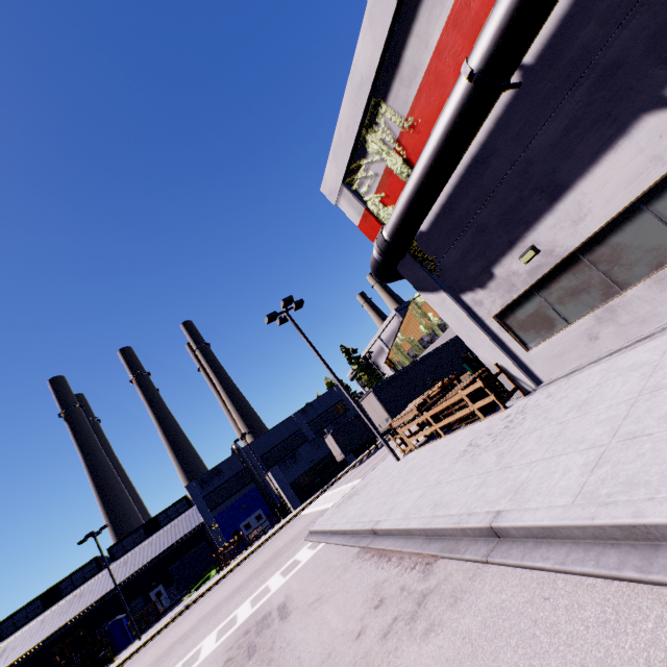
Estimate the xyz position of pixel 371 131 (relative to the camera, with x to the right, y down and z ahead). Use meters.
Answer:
(1.27, -6.72, 11.11)

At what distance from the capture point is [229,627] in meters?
11.7

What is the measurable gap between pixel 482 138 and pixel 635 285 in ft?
16.7

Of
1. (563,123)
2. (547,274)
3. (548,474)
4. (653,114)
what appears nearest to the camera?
(548,474)

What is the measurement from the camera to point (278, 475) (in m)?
36.8

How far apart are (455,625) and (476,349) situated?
28.8 ft

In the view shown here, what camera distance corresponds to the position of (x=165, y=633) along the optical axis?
76.7ft

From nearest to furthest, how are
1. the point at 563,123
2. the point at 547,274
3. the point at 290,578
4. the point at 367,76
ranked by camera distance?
1. the point at 563,123
2. the point at 547,274
3. the point at 367,76
4. the point at 290,578

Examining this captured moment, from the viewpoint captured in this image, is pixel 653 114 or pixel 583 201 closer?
pixel 653 114

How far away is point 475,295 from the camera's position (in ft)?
35.6

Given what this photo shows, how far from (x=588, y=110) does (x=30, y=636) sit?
192ft

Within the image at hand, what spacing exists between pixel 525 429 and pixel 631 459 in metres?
3.60

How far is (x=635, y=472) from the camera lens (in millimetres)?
3736

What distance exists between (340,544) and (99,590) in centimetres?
4255

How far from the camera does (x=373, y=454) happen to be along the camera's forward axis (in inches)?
1250

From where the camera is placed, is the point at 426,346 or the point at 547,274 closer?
the point at 547,274

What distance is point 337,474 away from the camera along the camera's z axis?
37469 mm

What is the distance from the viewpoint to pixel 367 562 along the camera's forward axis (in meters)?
7.98

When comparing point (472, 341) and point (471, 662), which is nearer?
point (471, 662)

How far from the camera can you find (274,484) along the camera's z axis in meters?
39.1

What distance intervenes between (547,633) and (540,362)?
27.8 ft

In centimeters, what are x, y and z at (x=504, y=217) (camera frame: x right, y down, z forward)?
(467, -316, 908)

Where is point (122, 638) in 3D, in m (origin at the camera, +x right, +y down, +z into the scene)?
(-21.89, 31.62, 34.59)
